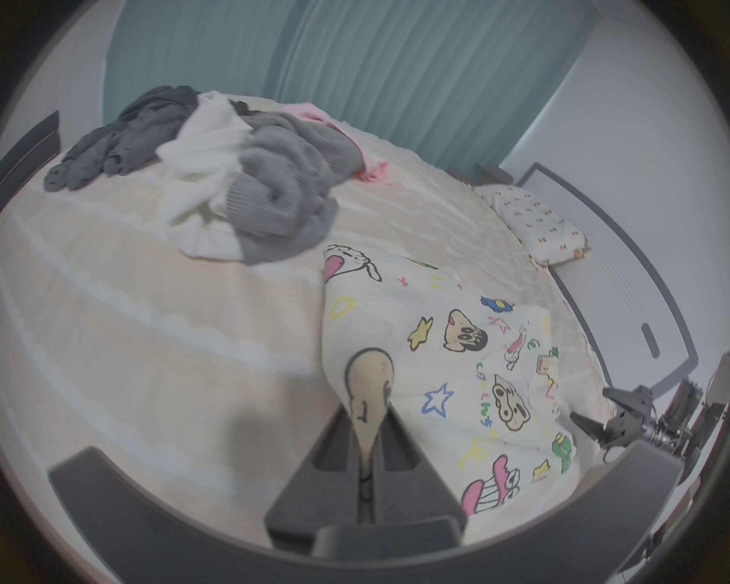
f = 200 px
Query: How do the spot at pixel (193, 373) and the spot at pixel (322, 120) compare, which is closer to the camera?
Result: The spot at pixel (193, 373) is closest.
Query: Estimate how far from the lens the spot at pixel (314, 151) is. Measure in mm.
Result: Looks like 209 millimetres.
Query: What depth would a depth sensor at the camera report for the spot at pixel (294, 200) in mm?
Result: It's roughly 142 millimetres from the lens.
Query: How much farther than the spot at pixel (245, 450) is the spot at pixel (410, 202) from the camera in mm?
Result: The spot at pixel (410, 202) sits 302 millimetres further back.
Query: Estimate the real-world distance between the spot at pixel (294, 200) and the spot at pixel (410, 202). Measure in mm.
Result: About 304 millimetres apart.
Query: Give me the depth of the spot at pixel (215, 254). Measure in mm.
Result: Depth: 134 millimetres.
